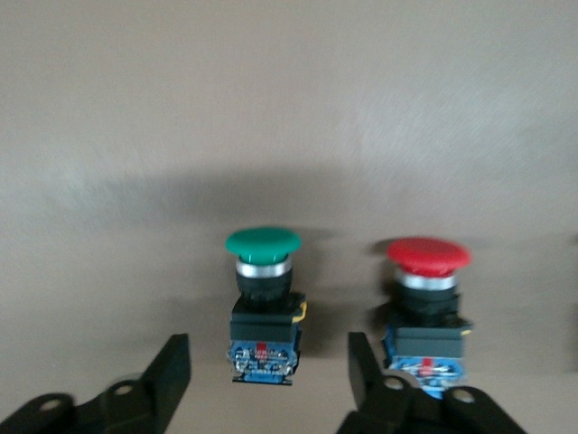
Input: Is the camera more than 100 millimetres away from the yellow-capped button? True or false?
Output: I'd need a view that shows the yellow-capped button, and this one doesn't.
Input: Point to the red-capped button, then give the depth in mm.
Output: (427,304), 168 millimetres
Input: What's the z-distance of point (271,125) from the camera in mm? A rough figure will do.
Output: Approximately 189 millimetres
Input: the depth at the green-capped button in mm? A rough figure will do.
Output: Approximately 178 millimetres
Input: Estimate the distance between the camera and point (64,365). In mm, please. A rough figure will do.
Output: Approximately 229 millimetres
